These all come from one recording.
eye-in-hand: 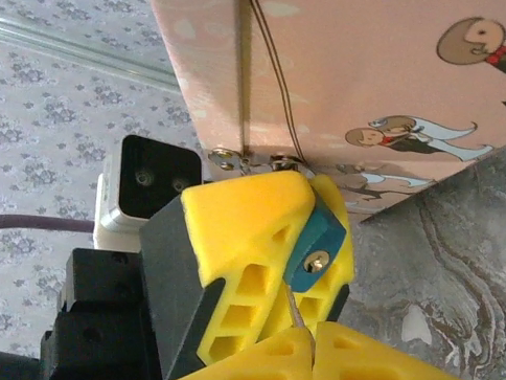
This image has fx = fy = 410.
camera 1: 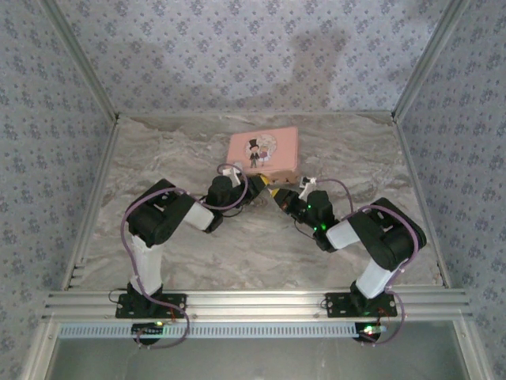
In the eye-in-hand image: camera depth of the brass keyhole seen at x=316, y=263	12.0 centimeters
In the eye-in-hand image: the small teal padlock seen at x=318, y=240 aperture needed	1.3 centimeters
